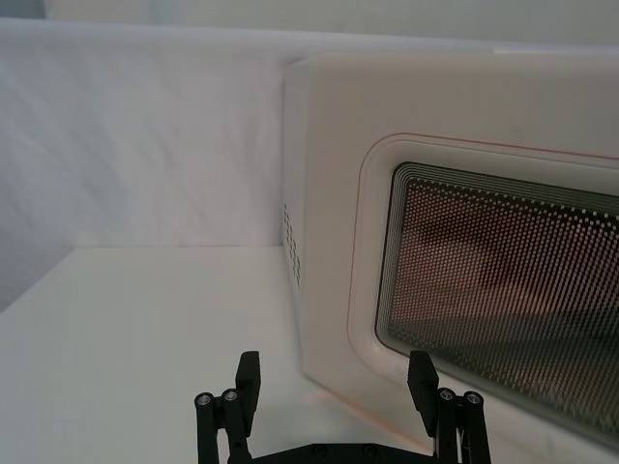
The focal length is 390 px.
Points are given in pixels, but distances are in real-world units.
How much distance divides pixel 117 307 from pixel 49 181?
23.3 cm

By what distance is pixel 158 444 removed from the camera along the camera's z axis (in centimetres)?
25.6

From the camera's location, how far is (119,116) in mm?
491

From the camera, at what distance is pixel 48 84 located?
467 mm

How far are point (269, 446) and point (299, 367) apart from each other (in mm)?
80

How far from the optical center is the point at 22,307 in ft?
1.322

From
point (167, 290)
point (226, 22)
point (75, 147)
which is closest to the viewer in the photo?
point (167, 290)

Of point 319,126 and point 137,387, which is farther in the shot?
point 137,387

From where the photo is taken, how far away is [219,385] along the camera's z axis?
1.012 feet

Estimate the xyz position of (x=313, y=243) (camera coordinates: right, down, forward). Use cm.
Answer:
(0.1, 0.7, 25.8)

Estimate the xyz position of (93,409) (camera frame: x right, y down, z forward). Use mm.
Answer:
(-162, 131, 281)

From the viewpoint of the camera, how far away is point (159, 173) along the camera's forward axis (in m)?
0.526

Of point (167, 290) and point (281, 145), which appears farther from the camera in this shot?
point (281, 145)

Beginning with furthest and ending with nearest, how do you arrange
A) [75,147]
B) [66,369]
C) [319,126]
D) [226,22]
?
[226,22] → [75,147] → [66,369] → [319,126]

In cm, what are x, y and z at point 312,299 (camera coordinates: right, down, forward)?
(0.0, 4.8, 27.6)

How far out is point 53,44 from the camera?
0.451 metres

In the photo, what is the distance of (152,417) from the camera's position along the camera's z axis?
27.7 centimetres

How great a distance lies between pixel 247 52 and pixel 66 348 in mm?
382

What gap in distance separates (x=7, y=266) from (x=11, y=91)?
0.251 meters

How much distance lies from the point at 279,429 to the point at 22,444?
0.169m

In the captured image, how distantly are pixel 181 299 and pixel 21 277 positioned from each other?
0.313 metres

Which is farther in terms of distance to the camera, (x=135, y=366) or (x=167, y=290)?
(x=167, y=290)

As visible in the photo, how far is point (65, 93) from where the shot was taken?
47.3cm
